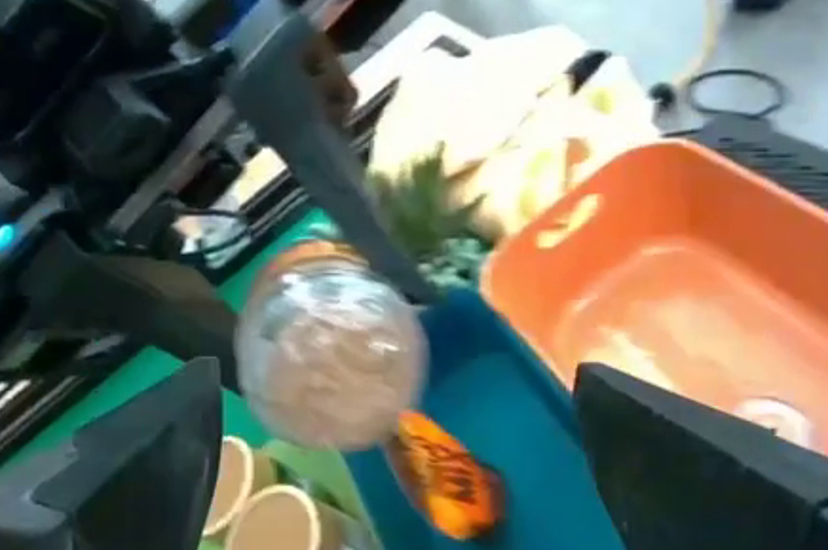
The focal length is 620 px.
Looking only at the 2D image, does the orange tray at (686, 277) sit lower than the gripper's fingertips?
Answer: No.
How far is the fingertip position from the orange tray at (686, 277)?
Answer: 34.5cm.
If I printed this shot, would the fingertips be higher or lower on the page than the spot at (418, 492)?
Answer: Higher.
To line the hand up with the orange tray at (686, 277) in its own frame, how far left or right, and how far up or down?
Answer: Right: 20.3cm, then down: 7.8cm.
